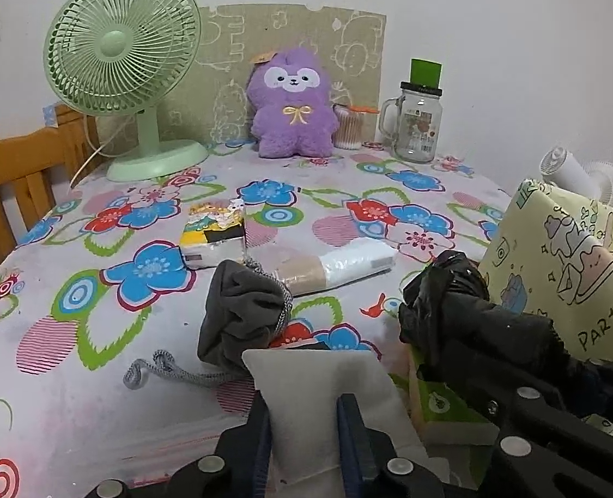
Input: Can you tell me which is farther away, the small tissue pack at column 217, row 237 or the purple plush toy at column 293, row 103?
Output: The purple plush toy.
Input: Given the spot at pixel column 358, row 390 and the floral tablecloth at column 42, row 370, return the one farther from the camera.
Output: The floral tablecloth at column 42, row 370.
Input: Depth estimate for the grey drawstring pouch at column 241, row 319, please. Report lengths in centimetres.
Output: 15.0 cm.
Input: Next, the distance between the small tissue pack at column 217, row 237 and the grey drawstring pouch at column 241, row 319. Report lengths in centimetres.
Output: 11.3 cm.
